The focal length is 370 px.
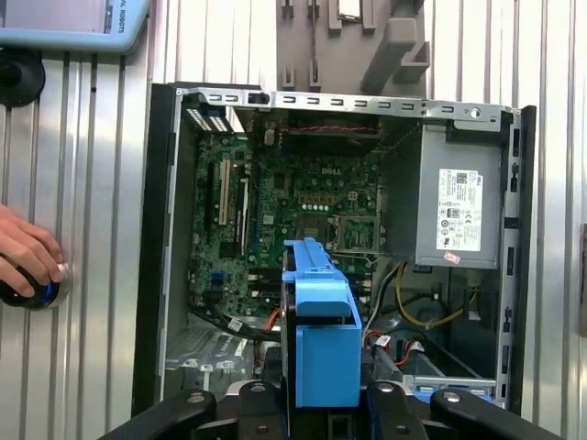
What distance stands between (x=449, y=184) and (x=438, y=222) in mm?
38

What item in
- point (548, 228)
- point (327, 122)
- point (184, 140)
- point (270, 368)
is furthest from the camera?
point (548, 228)

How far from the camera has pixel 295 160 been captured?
0.491 m

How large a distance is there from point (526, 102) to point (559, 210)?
16.0cm

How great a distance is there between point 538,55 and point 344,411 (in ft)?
1.975

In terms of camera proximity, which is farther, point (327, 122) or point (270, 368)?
point (327, 122)

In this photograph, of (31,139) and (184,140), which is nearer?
(184,140)

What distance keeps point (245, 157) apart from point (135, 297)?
0.816 ft

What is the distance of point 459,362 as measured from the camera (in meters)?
0.401

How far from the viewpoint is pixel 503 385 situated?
0.337m

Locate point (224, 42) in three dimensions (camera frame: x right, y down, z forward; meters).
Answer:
(-0.096, -0.259, 0.515)

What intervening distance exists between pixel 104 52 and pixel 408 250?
1.621ft

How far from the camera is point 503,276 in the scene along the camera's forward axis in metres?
0.338

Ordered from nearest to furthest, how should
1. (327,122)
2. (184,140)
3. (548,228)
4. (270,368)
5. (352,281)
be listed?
(270,368), (327,122), (184,140), (352,281), (548,228)

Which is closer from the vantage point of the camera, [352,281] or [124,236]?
[352,281]

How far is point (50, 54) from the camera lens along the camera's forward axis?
0.515 m

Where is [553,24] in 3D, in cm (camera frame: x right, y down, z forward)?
(37.5, -28.6, 51.5)

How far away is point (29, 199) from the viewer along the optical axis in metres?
0.509

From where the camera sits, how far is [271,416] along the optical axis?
9.7cm

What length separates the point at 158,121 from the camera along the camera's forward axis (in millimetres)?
335

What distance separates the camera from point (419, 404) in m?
0.113

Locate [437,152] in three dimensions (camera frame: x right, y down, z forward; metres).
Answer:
(0.141, -0.069, 0.350)

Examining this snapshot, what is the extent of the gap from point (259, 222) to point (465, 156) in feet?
0.856
